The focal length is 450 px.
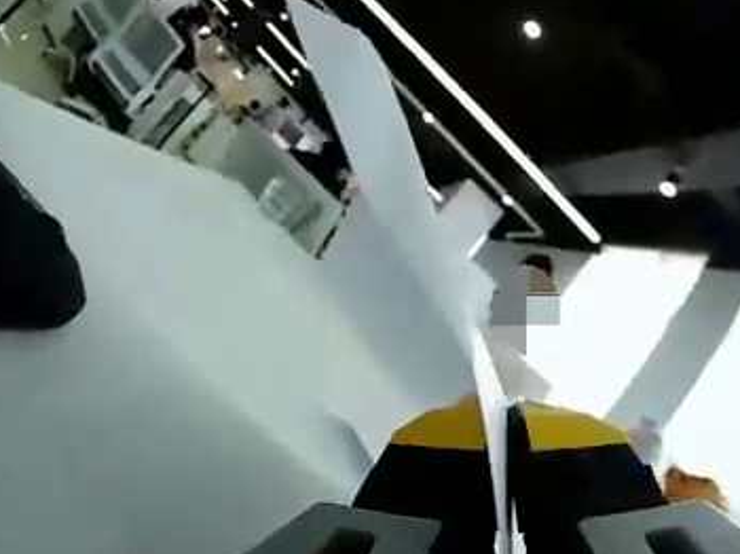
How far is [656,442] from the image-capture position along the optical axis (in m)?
2.038

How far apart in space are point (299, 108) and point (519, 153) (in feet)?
7.160

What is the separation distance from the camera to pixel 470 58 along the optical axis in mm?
3648

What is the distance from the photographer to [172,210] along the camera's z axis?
39.7 centimetres

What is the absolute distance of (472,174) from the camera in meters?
5.836

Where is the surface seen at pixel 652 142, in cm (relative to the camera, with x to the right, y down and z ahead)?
(202.7, -94.5, 265.6)

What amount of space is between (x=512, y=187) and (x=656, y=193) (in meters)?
2.320

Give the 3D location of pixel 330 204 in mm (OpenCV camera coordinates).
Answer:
(-105, -186, 1160)

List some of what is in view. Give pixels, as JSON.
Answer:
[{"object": "white table", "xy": [142, 415]}]

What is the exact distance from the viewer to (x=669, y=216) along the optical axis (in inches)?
126.48

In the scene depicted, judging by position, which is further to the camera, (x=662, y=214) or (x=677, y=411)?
(x=662, y=214)

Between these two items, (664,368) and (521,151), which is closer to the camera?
(664,368)

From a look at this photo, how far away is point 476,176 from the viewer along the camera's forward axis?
5.812 metres

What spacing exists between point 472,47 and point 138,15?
2.796 m

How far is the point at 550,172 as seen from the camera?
4243mm

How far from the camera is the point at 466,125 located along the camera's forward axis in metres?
4.930

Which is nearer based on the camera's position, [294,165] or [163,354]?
[163,354]

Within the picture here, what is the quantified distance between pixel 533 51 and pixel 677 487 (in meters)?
3.074
